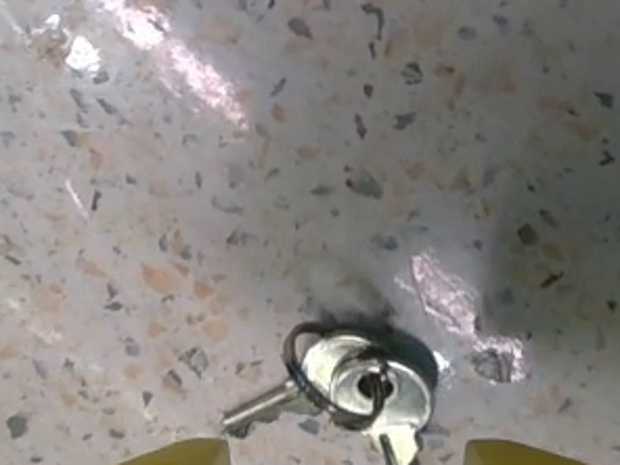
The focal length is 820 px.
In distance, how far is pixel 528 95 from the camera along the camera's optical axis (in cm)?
9.1

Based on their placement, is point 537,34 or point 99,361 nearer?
point 537,34

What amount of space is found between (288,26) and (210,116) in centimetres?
1.5

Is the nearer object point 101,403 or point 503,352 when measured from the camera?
point 503,352

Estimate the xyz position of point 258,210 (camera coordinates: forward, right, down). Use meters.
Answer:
(0.106, -0.007, -0.003)

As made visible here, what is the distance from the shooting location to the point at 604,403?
0.352 ft

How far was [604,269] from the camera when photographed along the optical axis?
9.9 centimetres

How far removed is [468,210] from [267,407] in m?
0.043

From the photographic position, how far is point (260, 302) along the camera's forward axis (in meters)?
0.112

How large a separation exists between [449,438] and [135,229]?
0.171ft

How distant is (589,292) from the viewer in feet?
0.330

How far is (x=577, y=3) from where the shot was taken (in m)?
0.085

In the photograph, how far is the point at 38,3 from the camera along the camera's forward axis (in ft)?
0.324

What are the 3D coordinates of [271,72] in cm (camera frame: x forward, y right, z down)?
(9.6, -0.5, -1.9)

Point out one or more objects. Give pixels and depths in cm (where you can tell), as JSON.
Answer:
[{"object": "key", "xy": [399, 455], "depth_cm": 11.7}, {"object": "small ring", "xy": [323, 355]}]

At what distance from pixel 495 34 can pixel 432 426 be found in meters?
0.056

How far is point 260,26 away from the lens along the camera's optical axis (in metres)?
0.094
